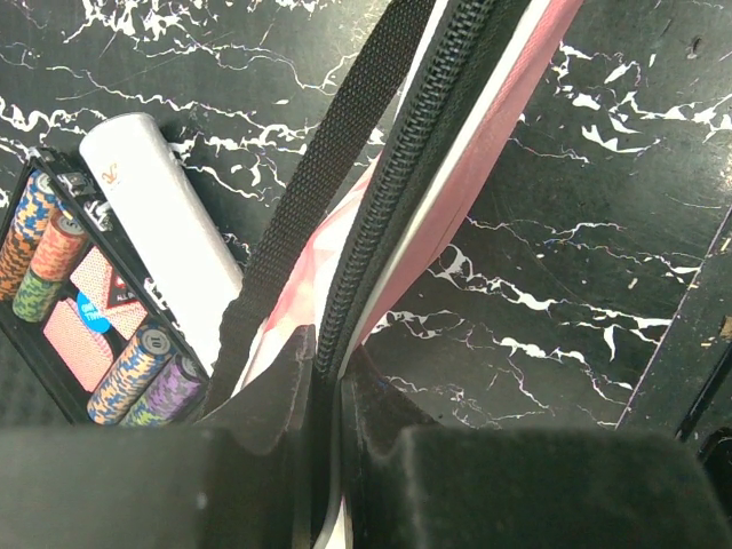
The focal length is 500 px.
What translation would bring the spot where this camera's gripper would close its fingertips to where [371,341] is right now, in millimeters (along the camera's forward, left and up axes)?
(242, -15, -33)

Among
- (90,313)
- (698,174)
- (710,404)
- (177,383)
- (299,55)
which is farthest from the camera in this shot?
(90,313)

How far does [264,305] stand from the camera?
0.166m

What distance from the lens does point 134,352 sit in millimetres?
447

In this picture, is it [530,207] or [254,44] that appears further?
[254,44]

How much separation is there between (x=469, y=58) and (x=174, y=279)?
13.50 inches

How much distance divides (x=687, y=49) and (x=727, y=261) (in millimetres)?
116

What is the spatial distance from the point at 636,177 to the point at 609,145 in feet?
0.078

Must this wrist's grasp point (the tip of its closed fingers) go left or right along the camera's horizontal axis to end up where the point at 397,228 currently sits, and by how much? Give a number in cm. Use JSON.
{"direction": "right", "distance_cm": 1.8}

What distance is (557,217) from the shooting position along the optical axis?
313mm

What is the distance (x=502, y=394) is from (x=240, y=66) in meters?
0.313

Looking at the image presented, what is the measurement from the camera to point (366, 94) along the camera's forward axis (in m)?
0.175

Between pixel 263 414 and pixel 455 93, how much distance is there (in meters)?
0.067

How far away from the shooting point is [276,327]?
0.164 meters

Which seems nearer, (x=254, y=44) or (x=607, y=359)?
(x=607, y=359)

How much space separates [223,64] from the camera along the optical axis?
0.383m

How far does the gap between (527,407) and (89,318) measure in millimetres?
426

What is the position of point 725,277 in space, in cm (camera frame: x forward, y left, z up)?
(28.8, -20.1, -0.2)

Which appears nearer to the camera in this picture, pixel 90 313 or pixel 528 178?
pixel 528 178

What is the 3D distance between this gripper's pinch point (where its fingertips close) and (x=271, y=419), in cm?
7.0

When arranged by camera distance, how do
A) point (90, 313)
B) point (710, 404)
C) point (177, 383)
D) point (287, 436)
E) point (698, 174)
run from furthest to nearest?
point (90, 313), point (177, 383), point (710, 404), point (698, 174), point (287, 436)

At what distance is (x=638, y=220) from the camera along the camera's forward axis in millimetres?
295

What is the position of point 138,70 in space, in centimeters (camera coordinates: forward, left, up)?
(42.1, 19.9, 17.8)

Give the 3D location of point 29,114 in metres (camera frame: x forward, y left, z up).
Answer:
(0.498, 0.355, 0.168)

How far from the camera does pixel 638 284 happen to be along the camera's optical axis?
0.994 ft

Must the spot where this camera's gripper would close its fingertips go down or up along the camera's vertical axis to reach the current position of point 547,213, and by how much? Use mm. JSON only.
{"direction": "up", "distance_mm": 57}

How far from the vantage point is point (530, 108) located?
0.304 m
